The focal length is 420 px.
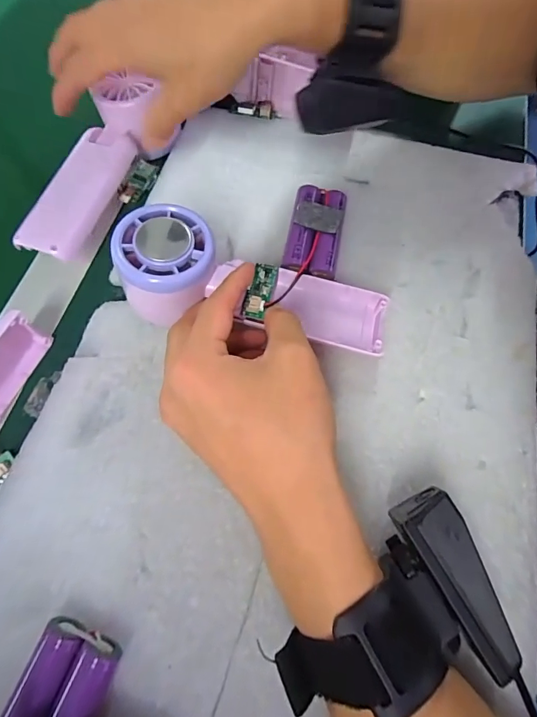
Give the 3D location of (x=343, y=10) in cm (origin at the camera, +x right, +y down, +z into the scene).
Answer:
(4.2, -19.7, 21.1)

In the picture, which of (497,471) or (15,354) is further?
(15,354)

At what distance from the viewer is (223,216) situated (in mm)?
304

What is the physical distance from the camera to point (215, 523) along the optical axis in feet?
0.790

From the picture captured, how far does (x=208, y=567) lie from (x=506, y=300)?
0.779 feet

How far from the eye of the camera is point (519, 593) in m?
0.225

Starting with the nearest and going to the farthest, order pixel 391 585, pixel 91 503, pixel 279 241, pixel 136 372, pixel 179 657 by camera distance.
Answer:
pixel 391 585, pixel 179 657, pixel 91 503, pixel 136 372, pixel 279 241

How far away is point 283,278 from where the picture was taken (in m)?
0.269

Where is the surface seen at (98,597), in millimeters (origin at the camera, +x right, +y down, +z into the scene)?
(-82, 112, 231)

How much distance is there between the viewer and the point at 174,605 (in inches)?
8.98

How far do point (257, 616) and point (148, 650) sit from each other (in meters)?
0.052

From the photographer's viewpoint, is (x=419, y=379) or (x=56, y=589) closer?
(x=56, y=589)

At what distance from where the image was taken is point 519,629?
22.2 centimetres

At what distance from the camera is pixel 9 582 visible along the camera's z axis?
0.772 ft

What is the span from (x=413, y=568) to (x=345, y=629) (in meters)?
0.046

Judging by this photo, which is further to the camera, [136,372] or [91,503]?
[136,372]

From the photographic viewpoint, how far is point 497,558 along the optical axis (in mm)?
227

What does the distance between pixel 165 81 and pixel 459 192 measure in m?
0.222

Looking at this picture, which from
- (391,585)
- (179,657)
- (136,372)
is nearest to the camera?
(391,585)

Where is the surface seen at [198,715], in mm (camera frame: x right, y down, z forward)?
(-30, 154, 215)

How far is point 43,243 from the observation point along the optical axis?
27.2 centimetres

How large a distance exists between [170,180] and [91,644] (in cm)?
27.7

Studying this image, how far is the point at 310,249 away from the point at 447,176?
13.8cm
